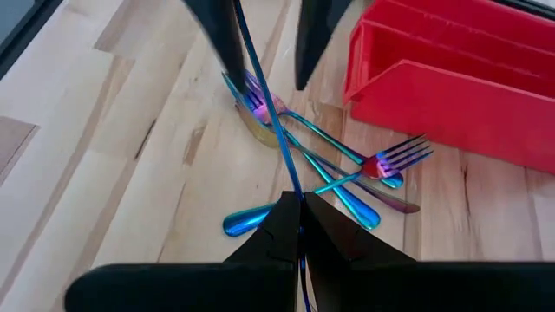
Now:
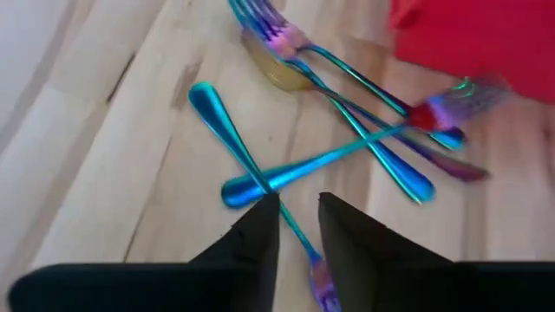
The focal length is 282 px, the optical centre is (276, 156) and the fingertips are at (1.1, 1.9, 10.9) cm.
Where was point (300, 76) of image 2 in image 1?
[280, 136]
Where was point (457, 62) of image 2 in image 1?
[397, 123]
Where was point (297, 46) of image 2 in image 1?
[277, 112]
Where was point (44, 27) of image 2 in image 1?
[86, 102]
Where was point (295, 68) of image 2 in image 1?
[276, 130]
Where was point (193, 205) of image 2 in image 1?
[202, 235]
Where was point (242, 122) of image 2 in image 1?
[237, 173]
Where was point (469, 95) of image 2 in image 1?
[405, 148]
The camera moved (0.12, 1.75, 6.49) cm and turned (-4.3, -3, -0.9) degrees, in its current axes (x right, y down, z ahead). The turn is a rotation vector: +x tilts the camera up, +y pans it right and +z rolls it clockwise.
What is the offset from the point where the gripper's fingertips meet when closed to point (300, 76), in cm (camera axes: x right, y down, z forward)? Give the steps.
Same point in image 1: (280, 136)
Lens distortion: small
With the camera's turn undone = (280, 136) rotated by (4.3, 3, 0.9) degrees = (295, 115)
Disparity in y = 115 − 76 = 39 px
Pixels from centre = 115 − 156 = -41 px
Depth = (focal length × move down − pixels from centre × move ahead) / disparity = (282 × 1.75 − (-41) × 6.49) / 39 = (493.5 − (-266.09)) / 39 = 759.59 / 39 = 19.5 cm
Right of the camera = (x − centre x) × depth / focal length = (300 − 276) × 19.5 / 282 = 1.7 cm
Down from the camera = (y − centre y) × depth / focal length = (76 − 156) × 19.5 / 282 = -5.5 cm
From the fingertips = (right, down, depth) − fingertips = (1.7, -5.5, 19.5) − (1.1, 1.9, 10.9) = (0.6, -7.4, 8.6) cm
Would the fingertips close on that exact spot? no
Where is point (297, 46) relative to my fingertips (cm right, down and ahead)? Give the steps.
Same point in image 1: (277, 112)
Lens distortion: small
With the camera's turn undone = (277, 112) rotated by (4.3, 3, 0.9) degrees = (293, 90)
Disparity in y = 90 − 46 = 44 px
Pixels from centre = 90 − 156 = -66 px
Depth = (focal length × move down − pixels from centre × move ahead) / disparity = (282 × 1.75 − (-66) × 6.49) / 44 = (493.5 − (-428.34)) / 44 = 921.84 / 44 = 21.0 cm
Right of the camera = (x − centre x) × depth / focal length = (297 − 276) × 21.0 / 282 = 1.6 cm
Down from the camera = (y − centre y) × depth / focal length = (46 − 156) × 21.0 / 282 = -8.2 cm
From the fingertips = (right, down, depth) − fingertips = (1.6, -8.2, 21.0) − (1.1, 1.9, 10.9) = (0.5, -10.1, 10.1) cm
Would the fingertips close on that exact spot? no
